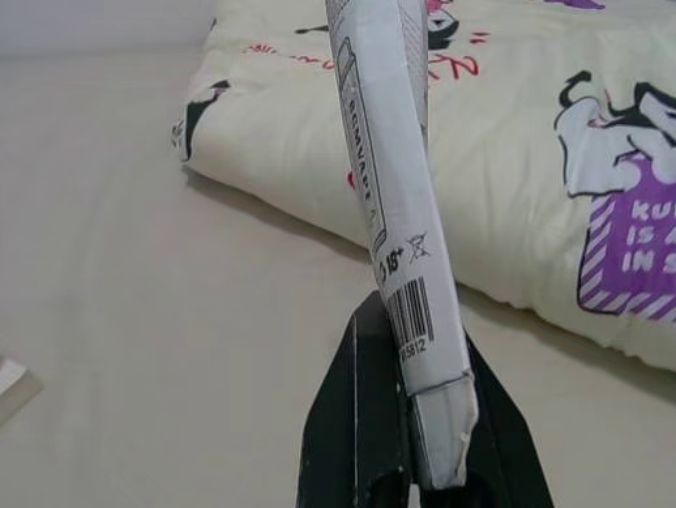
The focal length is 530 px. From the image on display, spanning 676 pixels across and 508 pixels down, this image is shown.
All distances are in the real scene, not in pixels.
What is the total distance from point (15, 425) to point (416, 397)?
30.1 cm

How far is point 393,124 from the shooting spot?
0.080 m

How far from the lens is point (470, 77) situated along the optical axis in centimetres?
38.5

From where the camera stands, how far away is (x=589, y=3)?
0.713 metres

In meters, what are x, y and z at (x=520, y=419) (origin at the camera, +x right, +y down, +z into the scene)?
(0.024, 0.022, 0.070)

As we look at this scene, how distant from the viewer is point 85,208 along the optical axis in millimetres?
478

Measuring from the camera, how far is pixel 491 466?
0.065 m

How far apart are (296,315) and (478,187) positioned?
0.465 feet

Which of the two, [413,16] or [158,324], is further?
[158,324]

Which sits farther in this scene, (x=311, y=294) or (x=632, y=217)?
(x=311, y=294)

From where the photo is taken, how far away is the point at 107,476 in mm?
269

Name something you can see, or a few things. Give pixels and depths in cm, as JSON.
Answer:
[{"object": "upright white tube", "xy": [386, 179], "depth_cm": 7.8}]

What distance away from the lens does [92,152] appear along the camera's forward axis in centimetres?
56.6

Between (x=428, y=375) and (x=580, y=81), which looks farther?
(x=580, y=81)

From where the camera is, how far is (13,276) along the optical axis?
40.2 cm

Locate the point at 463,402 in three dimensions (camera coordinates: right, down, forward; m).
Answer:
(0.016, 0.019, 0.068)

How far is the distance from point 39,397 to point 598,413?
0.313 metres

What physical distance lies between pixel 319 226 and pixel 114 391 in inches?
7.56
